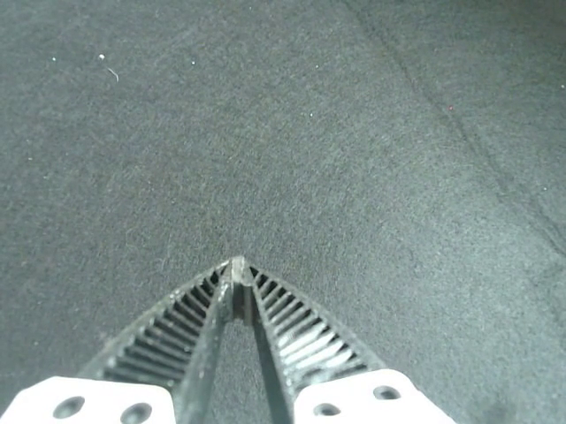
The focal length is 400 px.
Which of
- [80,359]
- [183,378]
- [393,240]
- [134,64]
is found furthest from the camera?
[134,64]

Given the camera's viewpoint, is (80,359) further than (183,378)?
Yes

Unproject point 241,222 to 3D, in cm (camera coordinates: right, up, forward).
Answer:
(-1.6, -0.7, 19.1)

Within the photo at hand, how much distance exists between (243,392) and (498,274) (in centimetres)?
12.8

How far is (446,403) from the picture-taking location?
16.4 centimetres

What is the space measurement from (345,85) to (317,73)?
0.02 meters

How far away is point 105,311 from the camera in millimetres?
169

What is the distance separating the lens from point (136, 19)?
0.24m

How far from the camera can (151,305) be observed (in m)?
0.17

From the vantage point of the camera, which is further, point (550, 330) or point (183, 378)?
point (550, 330)

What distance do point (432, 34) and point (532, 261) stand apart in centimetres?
15.1

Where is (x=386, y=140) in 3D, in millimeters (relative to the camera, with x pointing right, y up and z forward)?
(61, 36, 218)

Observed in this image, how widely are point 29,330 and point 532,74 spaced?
304 millimetres

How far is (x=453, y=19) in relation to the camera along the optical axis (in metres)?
0.26

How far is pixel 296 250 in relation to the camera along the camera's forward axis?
187 mm

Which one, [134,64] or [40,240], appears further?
[134,64]

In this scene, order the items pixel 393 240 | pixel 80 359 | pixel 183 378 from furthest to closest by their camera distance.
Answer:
1. pixel 393 240
2. pixel 80 359
3. pixel 183 378

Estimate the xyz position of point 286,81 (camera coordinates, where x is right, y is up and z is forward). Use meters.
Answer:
(0.006, 0.072, 0.231)

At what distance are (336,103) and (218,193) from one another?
8.6cm

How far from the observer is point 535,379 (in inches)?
6.71

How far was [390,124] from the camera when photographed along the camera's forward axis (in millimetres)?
223

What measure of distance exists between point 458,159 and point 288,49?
0.12 m

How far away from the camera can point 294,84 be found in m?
0.23
